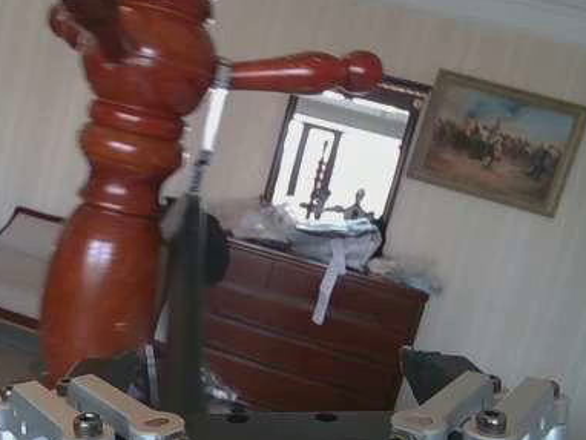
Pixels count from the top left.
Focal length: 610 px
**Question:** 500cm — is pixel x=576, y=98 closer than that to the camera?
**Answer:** yes

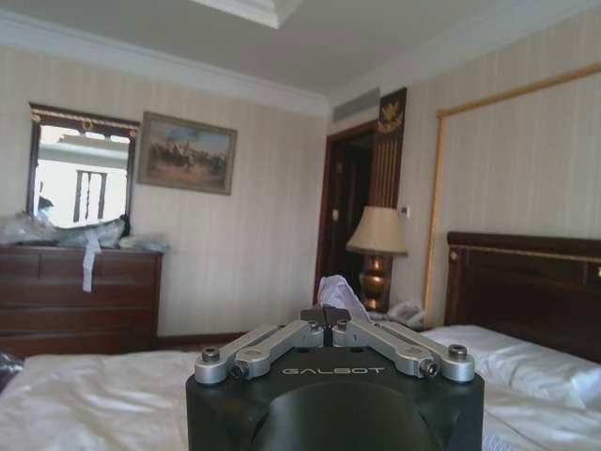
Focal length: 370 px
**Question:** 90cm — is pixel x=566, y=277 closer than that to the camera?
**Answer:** no

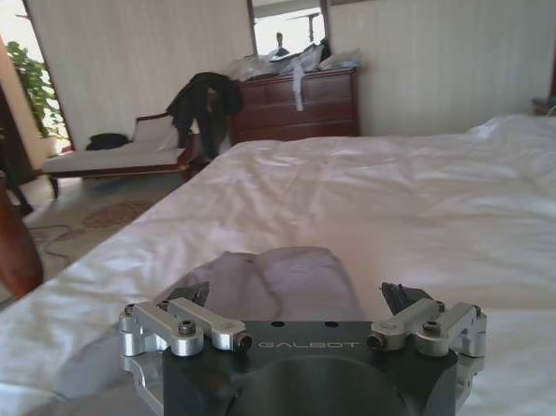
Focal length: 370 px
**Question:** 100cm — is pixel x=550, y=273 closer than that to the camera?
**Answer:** yes

